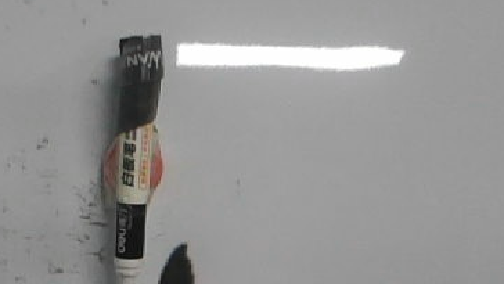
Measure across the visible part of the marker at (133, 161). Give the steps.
Actual size ≈ 11.8 cm
Endpoints: (132, 282), (136, 36)
Size in the image = √((136 − 132)² + (282 − 36)²) = 246 px
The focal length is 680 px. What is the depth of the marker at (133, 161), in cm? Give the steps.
Depth = focal length × actual size / size in the image = 680 × 11.8 / 246 = 32.6 cm
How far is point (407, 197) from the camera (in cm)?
35.6
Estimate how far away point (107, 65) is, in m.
0.34
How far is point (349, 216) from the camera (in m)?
0.36
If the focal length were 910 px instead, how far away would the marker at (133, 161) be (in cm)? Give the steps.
Depth = focal length × actual size / size in the image = 910 × 11.8 / 246 = 43.7 cm
